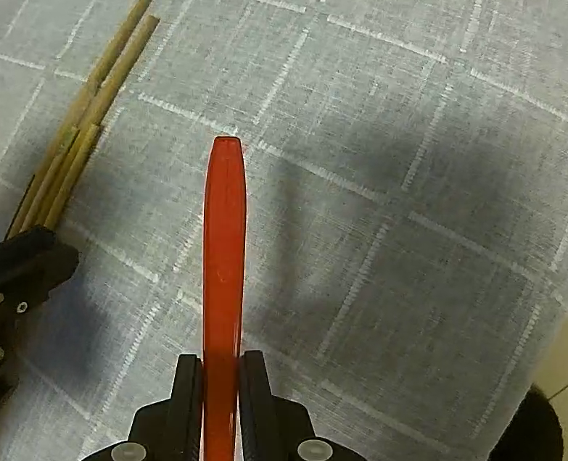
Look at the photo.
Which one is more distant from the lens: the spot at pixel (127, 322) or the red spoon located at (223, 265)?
spot at pixel (127, 322)
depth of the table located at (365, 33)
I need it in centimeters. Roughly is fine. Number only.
19
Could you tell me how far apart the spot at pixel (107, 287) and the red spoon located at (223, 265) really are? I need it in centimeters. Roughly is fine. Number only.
9
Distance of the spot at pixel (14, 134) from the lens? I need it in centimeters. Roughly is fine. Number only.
22
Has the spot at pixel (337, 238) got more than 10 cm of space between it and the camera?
yes
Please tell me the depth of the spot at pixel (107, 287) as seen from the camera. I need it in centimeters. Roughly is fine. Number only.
19
